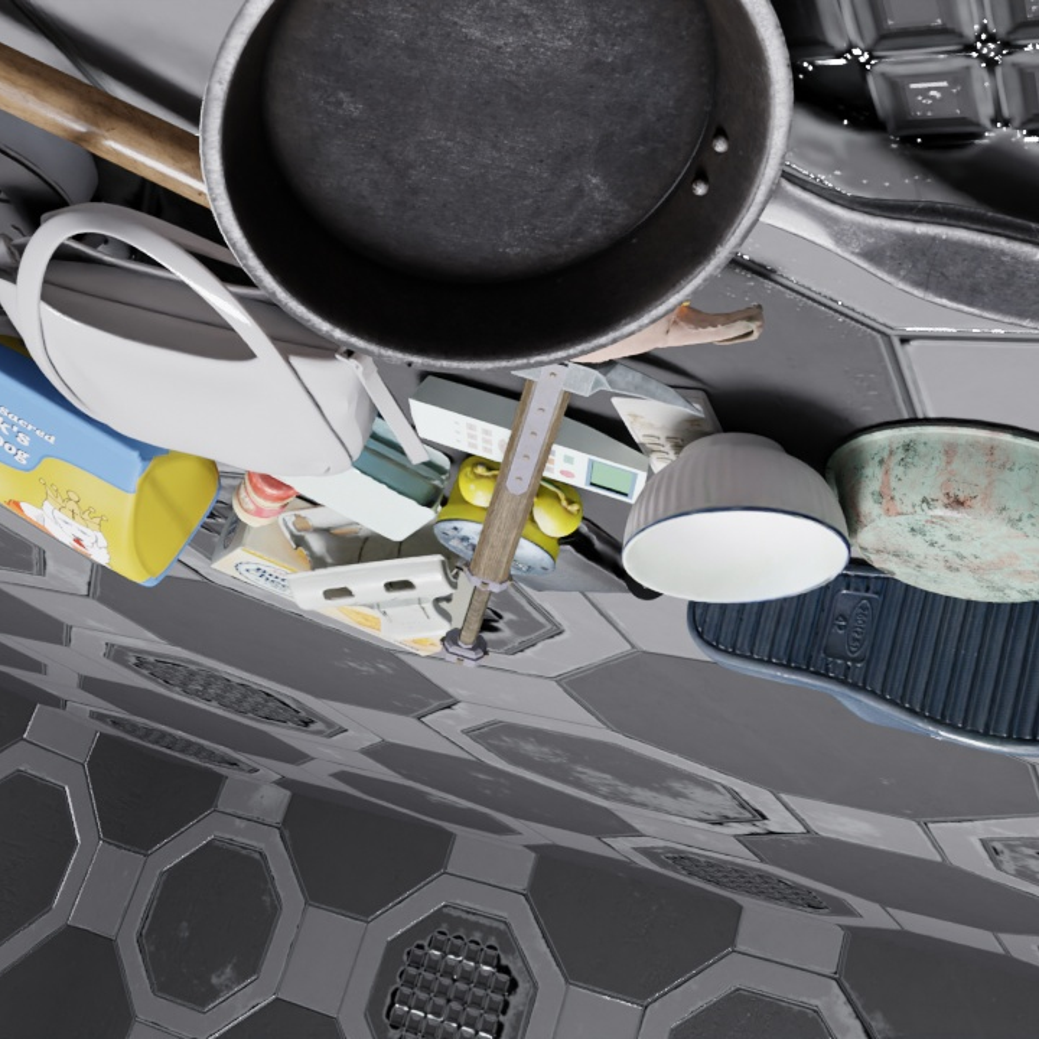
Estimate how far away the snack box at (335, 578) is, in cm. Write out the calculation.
Edges: (225, 532), (451, 621)
Physical size ≈ 20.2 cm
Apparent size = √((451 − 225)² + (621 − 532)²) = 243 px
Focal length ≈ 1320 px
Distance from the camera = focal length × physical size / apparent size = 1320 × 20.2 / 243 = 109.7 cm
